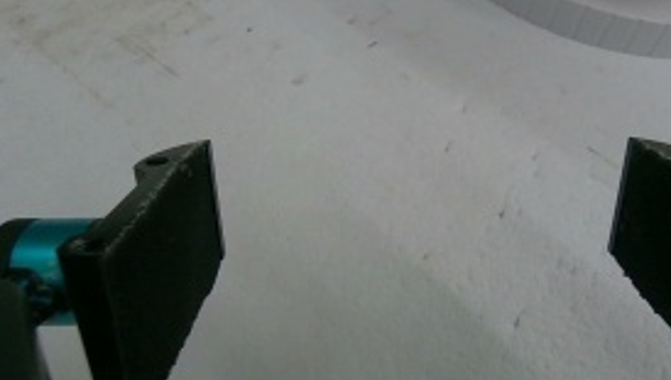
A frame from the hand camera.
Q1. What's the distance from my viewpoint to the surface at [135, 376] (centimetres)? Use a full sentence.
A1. Measured from the camera, the surface at [135, 376] is 7.6 cm away.

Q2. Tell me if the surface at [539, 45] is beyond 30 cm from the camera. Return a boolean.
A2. false

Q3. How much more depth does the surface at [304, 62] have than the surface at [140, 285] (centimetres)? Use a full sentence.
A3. The distance from the camera to the surface at [304, 62] exceeds that to the surface at [140, 285] by 10.6 cm.

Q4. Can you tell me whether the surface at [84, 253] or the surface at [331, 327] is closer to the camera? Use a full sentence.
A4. Depth-wise, of the surface at [84, 253] and the surface at [331, 327], the nearer is the surface at [84, 253].

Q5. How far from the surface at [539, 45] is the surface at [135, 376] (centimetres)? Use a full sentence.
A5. In the real scene, the surface at [135, 376] and the surface at [539, 45] are separated by 18.0 cm, point to point.

